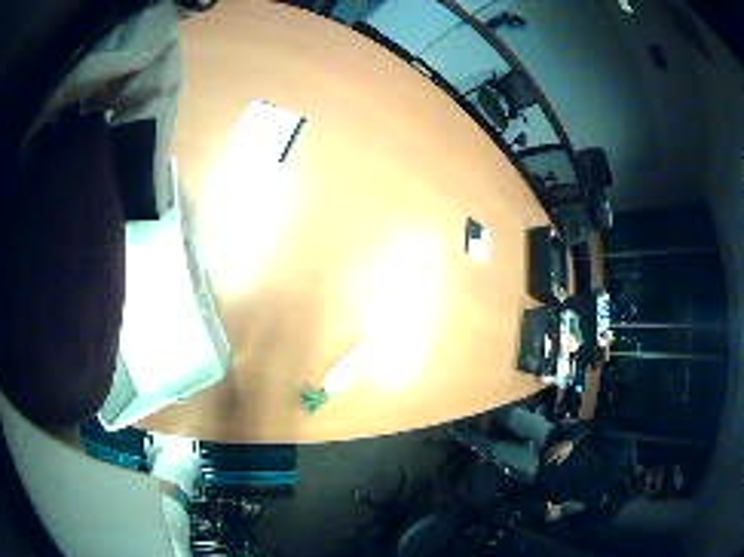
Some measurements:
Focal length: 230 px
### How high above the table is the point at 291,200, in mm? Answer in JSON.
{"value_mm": 0}

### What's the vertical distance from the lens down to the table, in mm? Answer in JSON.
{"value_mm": 518}

